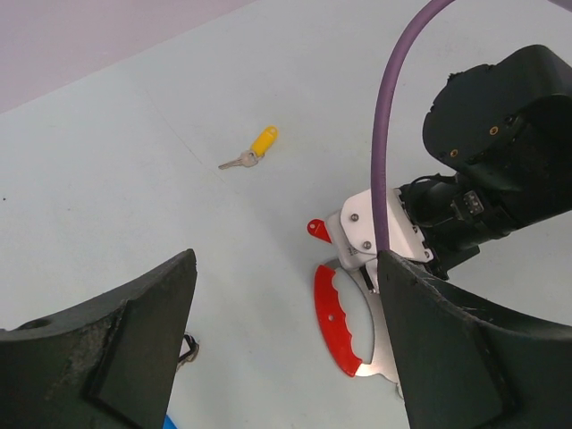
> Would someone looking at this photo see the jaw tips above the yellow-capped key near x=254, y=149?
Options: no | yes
no
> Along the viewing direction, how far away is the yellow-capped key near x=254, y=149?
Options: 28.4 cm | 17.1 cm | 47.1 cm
47.1 cm
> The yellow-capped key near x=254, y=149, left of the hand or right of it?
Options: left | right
left
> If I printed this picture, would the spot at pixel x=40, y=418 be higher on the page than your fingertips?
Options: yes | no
no
